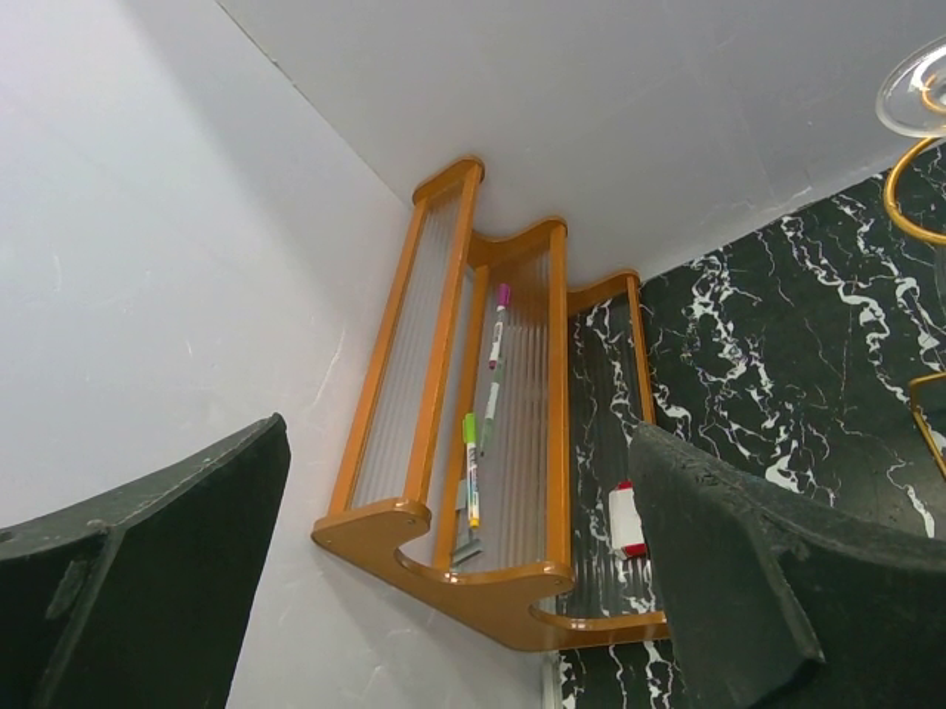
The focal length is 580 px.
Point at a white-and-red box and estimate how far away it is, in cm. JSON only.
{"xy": [628, 545], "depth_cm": 59.1}
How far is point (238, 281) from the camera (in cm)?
49.3
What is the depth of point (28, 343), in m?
0.342
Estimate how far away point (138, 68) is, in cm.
48.7
